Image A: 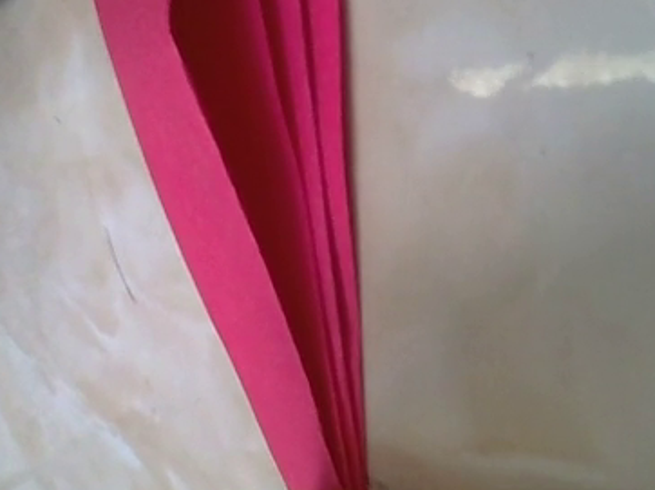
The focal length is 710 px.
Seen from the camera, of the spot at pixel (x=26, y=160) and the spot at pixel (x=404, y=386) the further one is the spot at pixel (x=26, y=160).
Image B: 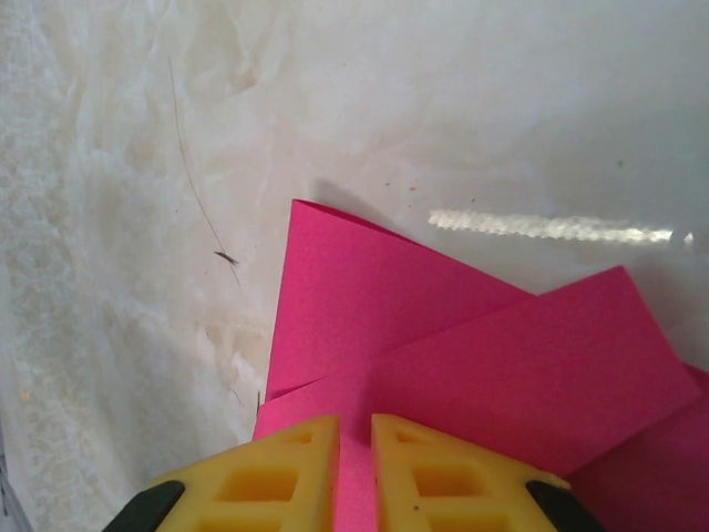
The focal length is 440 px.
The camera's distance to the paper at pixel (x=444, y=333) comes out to 3 inches.
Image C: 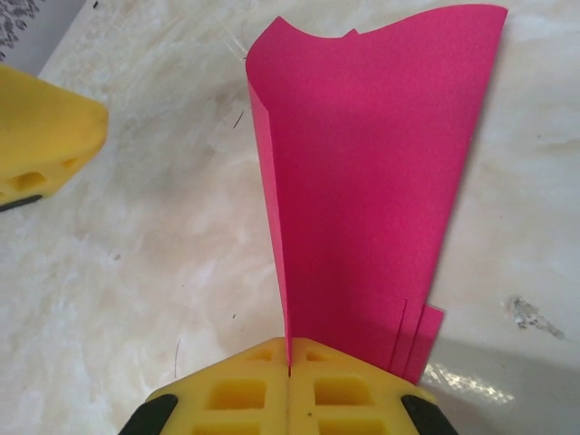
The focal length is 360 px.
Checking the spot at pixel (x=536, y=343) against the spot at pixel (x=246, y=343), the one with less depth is the spot at pixel (x=536, y=343).
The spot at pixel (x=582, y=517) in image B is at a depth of 2 inches.
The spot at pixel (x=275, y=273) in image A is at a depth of 3 inches.
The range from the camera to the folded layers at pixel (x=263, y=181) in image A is 3 inches.
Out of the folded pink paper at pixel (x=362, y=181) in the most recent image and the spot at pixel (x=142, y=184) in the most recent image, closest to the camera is the folded pink paper at pixel (x=362, y=181) in the most recent image.
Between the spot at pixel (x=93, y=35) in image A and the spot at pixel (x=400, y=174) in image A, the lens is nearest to the spot at pixel (x=400, y=174) in image A.
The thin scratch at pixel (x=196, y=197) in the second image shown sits 5 inches from the camera.
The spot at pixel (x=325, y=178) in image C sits 5 inches from the camera.
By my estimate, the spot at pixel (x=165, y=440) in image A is 5 inches from the camera.
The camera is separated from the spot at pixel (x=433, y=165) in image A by 3 inches.
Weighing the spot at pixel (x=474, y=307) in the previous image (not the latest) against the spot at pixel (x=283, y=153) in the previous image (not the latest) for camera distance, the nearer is the spot at pixel (x=474, y=307) in the previous image (not the latest).
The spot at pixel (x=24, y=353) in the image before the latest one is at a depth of 13 inches.
